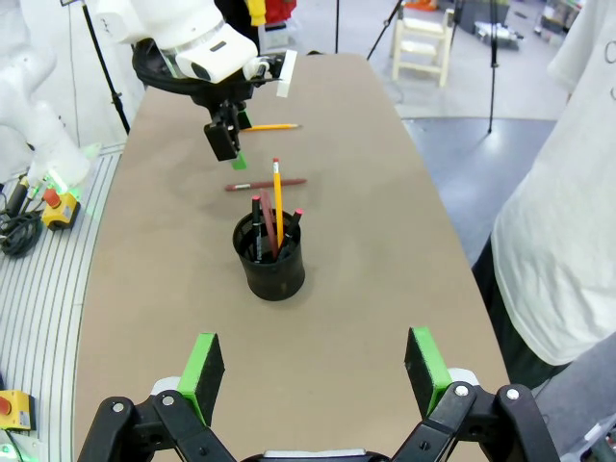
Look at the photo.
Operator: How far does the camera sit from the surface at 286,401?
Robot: Roughly 394 millimetres
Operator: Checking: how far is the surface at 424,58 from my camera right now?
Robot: Roughly 2630 millimetres
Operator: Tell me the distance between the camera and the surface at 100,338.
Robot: Roughly 439 millimetres
